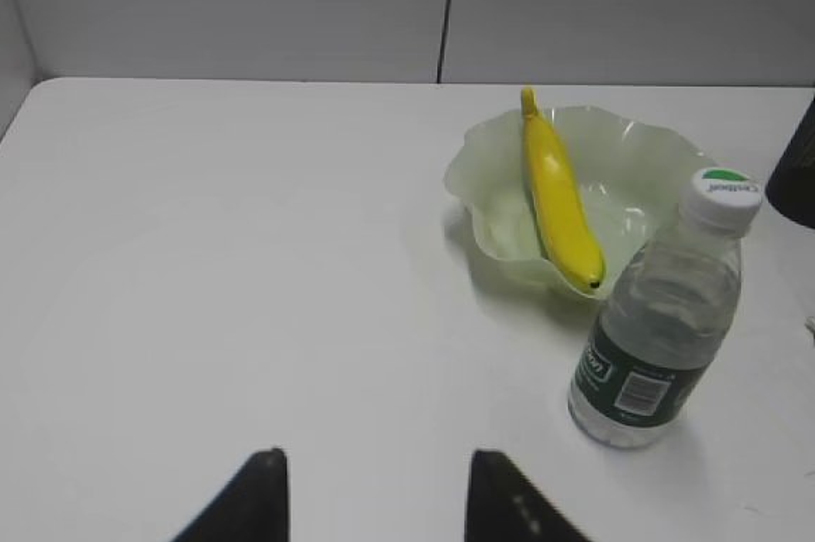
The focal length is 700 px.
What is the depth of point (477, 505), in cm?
10.7
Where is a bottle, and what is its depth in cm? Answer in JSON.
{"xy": [665, 318], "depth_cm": 34.3}
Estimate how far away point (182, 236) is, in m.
0.529
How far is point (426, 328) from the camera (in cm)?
47.1
